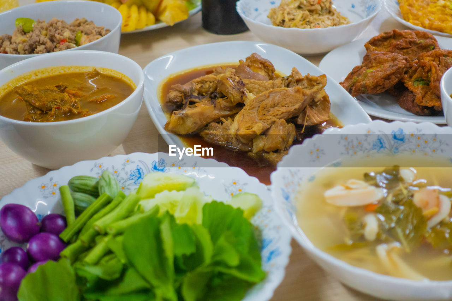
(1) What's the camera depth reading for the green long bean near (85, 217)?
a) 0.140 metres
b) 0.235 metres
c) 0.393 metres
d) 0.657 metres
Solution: c
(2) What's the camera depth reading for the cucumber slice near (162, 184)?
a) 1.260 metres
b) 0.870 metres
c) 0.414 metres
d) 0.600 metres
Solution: c
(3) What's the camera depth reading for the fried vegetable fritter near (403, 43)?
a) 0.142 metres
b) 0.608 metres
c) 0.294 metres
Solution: b
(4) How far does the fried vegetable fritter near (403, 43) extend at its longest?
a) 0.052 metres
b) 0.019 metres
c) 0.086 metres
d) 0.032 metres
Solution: c
